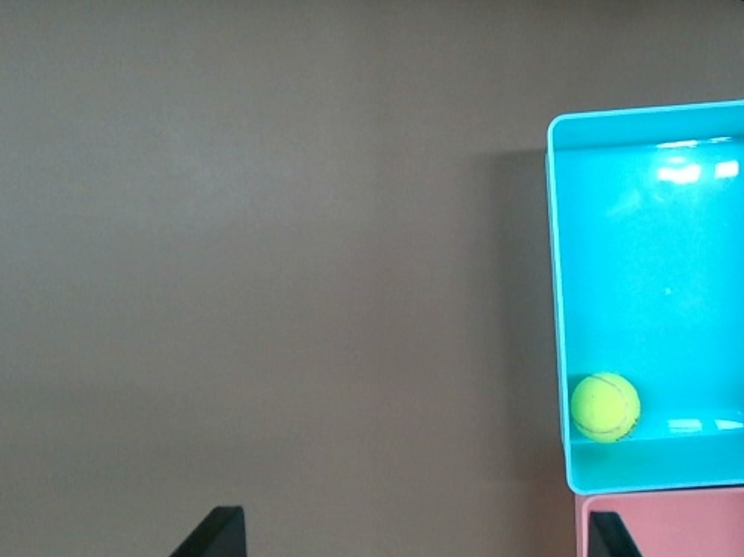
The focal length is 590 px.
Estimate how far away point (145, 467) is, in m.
0.61
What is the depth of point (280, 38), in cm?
56.5
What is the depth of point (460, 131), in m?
0.57
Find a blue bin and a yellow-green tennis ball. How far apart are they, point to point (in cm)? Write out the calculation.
Blue bin: pixel (699, 216), depth ≈ 56.9 cm
Yellow-green tennis ball: pixel (604, 404), depth ≈ 53.5 cm
Offset in the image plane ≈ 20.6 cm
Depth offset = 56.9 - 53.5 = 3.4 cm
Distance = √(offset in the image plane² + depth offset²) = √(20.6² + 3.4²) = 20.9 cm
